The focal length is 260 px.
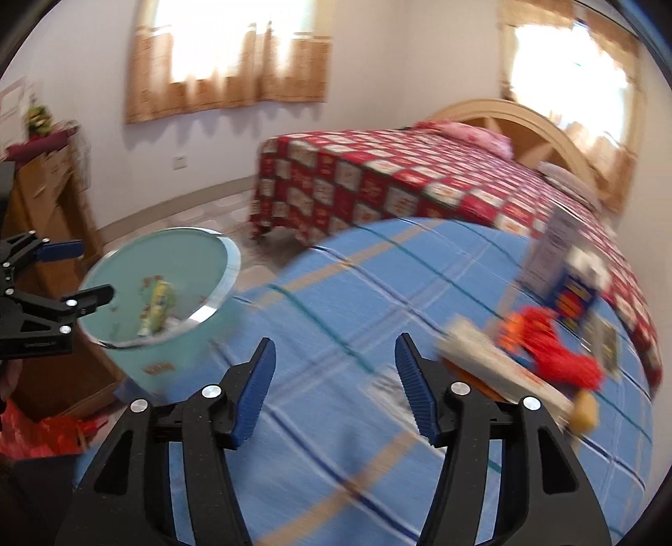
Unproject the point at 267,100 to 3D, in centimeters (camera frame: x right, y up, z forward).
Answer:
(-44.2, 119.7, 144.0)

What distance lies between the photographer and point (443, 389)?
73 millimetres

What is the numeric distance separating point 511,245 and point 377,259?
265 mm

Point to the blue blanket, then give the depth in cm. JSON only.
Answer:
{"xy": [336, 273], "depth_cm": 26.0}

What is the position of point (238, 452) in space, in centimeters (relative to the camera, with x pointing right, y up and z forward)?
(-5.6, -10.5, 12.0)

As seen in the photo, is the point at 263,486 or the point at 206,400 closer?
the point at 206,400

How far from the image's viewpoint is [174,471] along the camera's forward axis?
0.101 meters

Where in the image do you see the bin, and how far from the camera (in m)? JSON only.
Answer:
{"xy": [235, 261], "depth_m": 0.280}

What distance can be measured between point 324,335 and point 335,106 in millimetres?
2418

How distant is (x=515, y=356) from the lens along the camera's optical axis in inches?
7.08

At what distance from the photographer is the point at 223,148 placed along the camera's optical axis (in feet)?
5.122

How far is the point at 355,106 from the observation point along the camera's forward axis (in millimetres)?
2161

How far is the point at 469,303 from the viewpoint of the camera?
10.11 inches

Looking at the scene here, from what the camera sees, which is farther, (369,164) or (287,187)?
(287,187)

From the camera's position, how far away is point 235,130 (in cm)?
153.9

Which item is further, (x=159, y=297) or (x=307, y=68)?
(x=307, y=68)

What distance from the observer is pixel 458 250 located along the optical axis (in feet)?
1.092

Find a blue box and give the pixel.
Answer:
(576, 294)

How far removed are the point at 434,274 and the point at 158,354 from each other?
30.1cm

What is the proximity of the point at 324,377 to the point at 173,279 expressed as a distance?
324mm

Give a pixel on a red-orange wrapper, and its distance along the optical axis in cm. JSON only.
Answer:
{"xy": [550, 345], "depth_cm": 18.4}

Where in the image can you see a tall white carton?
(555, 244)

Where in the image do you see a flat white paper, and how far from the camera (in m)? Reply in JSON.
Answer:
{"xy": [387, 389], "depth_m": 0.174}
